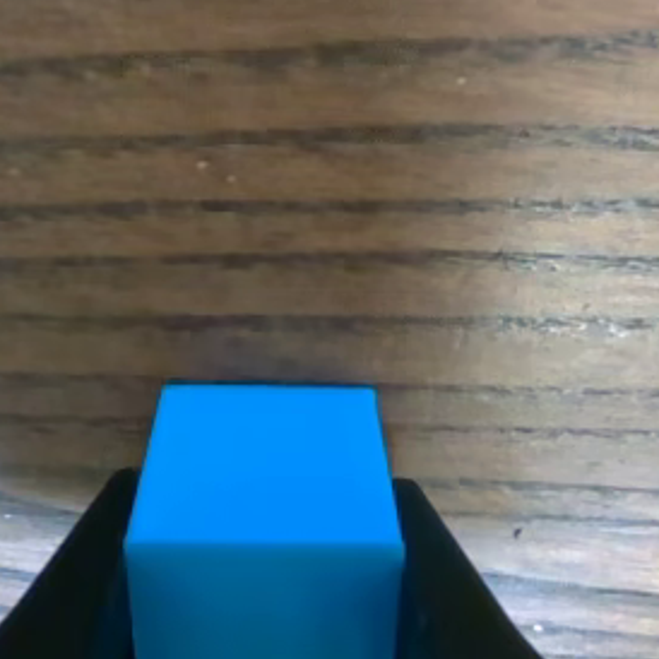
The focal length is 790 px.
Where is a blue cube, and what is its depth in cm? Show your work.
Position in the image: (263, 549)
Edges: (126, 543), (402, 543)
Size in pixels = 402 - 126 = 276 px
True size ≈ 2.6 cm
Distance = focal length · true size / size in pixels = 790 · 2.6 / 276 = 7.4 cm
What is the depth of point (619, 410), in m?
0.095
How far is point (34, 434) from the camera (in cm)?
10.0
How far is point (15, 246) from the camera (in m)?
0.090
